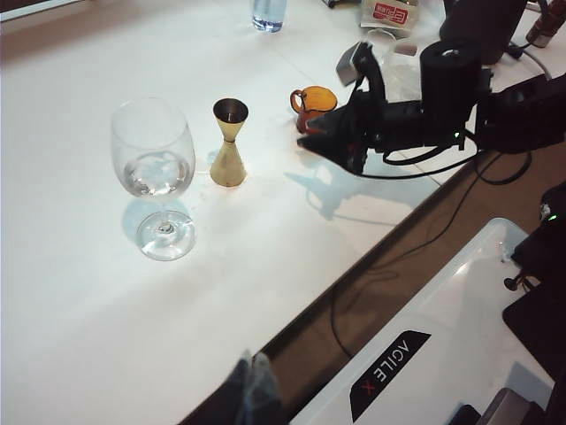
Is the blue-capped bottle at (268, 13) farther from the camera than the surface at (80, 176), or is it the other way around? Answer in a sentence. The farther one is the blue-capped bottle at (268, 13).
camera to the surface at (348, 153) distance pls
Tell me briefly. Looks like 49.0cm.
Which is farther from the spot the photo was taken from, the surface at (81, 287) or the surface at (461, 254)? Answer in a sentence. The surface at (461, 254), it's more distant.
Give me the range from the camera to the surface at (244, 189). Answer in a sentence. It's roughly 58.7cm from the lens.
